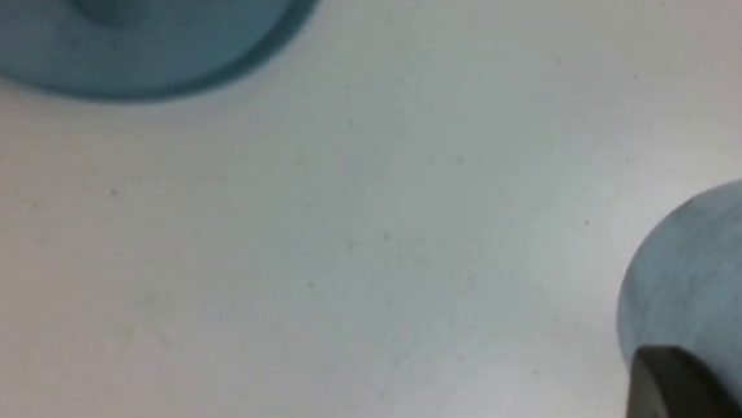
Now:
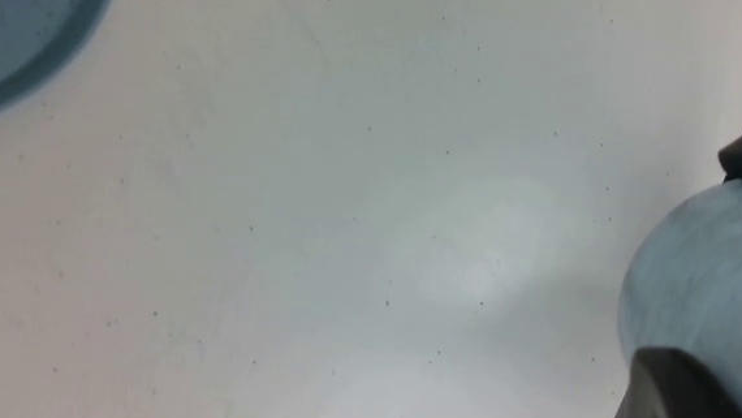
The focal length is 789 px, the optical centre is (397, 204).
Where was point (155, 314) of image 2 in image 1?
[391, 248]
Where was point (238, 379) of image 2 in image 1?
[466, 306]
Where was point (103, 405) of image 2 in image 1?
[356, 327]
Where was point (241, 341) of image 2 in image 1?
[465, 272]
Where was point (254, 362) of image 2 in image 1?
[478, 290]
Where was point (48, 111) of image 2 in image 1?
[289, 73]
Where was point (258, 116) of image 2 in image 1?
[463, 63]
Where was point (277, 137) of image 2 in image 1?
[482, 81]
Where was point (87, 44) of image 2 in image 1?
[315, 11]
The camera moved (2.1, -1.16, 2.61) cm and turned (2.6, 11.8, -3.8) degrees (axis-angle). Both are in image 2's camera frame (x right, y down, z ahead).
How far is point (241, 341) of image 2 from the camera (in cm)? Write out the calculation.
In image 1: (465, 272)
Lens distortion: small
With the camera's turn undone = (465, 272) rotated by (-2.6, -11.8, 3.8) degrees = (296, 308)
Disparity in x = 296 - 241 = 55 px
Pixels from centre = 296 - 397 = -101 px
Depth = (focal length * move right - pixels from centre * move ahead) / disparity = (789 * 2.1 - (-101) * 2.61) / 55 = (1656.9 - (-263.61)) / 55 = 1920.51 / 55 = 34.9 cm
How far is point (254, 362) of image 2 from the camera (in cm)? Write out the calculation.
In image 1: (478, 290)
Lens distortion: small
With the camera's turn undone = (478, 290) rotated by (-2.6, -11.8, 3.8) degrees = (308, 326)
Disparity in x = 308 - 254 = 54 px
Pixels from centre = 308 - 397 = -89 px
Depth = (focal length * move right - pixels from centre * move ahead) / disparity = (789 * 2.1 - (-89) * 2.61) / 54 = (1656.9 - (-232.29)) / 54 = 1889.19 / 54 = 35.0 cm
